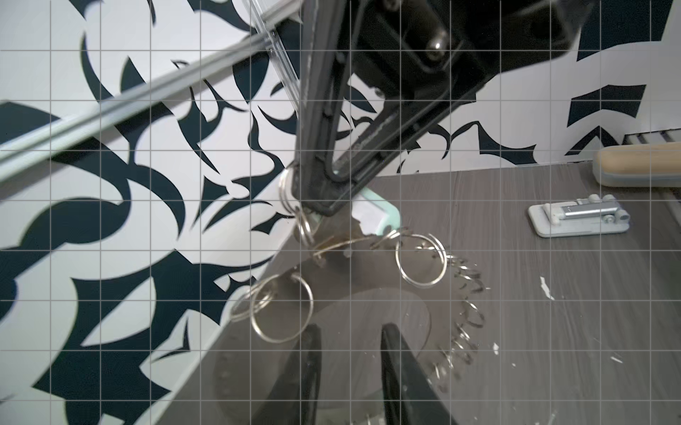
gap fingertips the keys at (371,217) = 47 mm.
